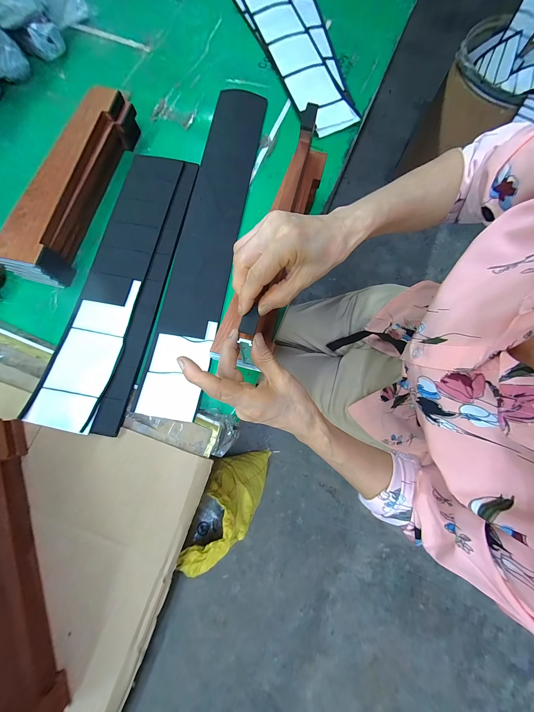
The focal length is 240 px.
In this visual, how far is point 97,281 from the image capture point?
393mm

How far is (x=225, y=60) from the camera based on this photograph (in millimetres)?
509

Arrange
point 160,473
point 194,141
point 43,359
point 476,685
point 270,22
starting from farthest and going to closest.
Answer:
point 476,685, point 270,22, point 194,141, point 43,359, point 160,473

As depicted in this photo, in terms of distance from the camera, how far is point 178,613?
0.87m

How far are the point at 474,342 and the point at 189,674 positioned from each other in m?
1.40

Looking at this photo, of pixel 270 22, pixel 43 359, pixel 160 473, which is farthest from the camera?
pixel 270 22

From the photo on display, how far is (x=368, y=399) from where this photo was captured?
1.424ft

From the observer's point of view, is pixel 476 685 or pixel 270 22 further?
pixel 476 685

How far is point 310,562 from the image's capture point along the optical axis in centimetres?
90.7

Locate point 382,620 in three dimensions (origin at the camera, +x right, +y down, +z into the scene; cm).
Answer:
(42.1, 96.5, 87.0)

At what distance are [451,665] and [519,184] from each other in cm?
147.3

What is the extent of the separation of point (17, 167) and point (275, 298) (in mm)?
681

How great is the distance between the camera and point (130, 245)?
400 millimetres

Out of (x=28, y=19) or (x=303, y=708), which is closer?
(x=28, y=19)

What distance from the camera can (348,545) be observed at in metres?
0.93

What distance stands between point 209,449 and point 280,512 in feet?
2.56

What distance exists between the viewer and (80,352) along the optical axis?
370mm

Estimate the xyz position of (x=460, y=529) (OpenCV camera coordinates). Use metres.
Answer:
(0.162, 0.145, 0.199)

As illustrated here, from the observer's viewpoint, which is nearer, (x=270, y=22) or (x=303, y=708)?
(x=270, y=22)

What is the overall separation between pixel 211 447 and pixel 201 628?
1013mm

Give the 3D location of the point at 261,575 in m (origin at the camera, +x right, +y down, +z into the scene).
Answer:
(-0.020, 0.825, 0.896)

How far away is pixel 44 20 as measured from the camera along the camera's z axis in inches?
18.80

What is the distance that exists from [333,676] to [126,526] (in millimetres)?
1140
